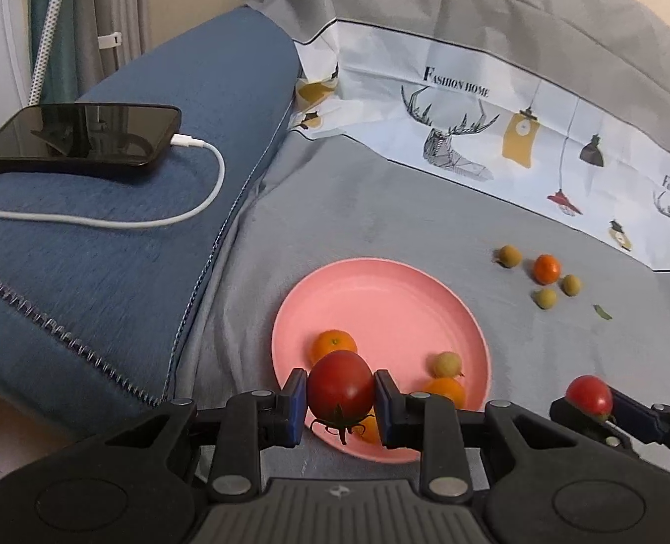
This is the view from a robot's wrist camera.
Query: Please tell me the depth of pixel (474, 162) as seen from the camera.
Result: 23.1 in
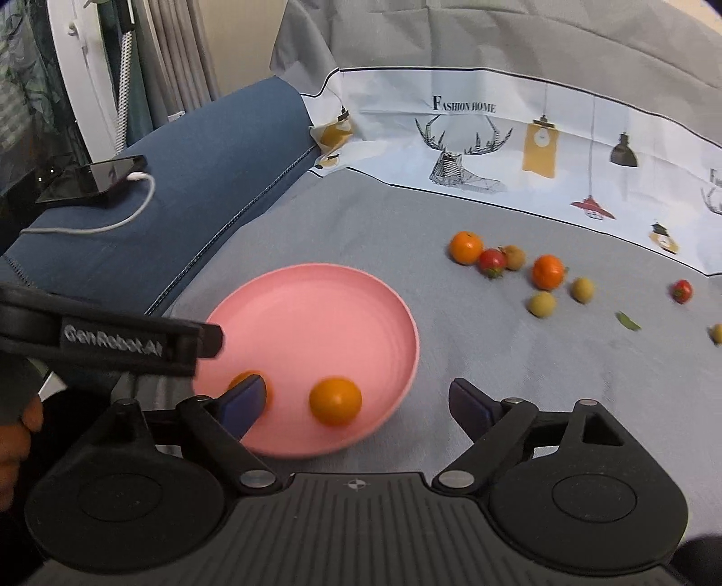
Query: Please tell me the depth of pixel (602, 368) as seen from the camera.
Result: 10.2 in
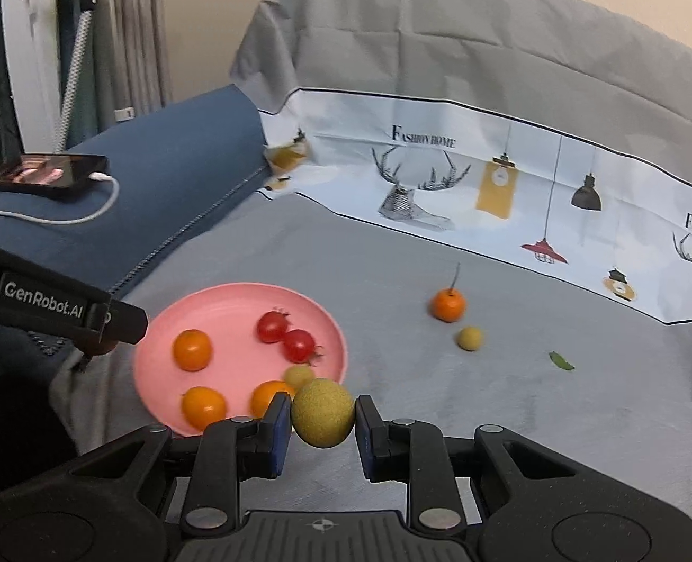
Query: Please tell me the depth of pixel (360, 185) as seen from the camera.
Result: 27.4 in
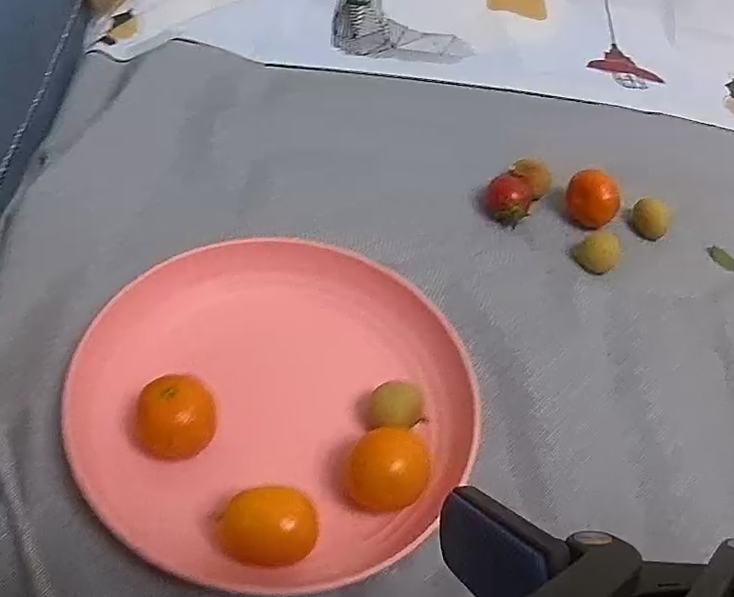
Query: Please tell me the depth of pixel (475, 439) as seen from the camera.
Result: 13.0 in
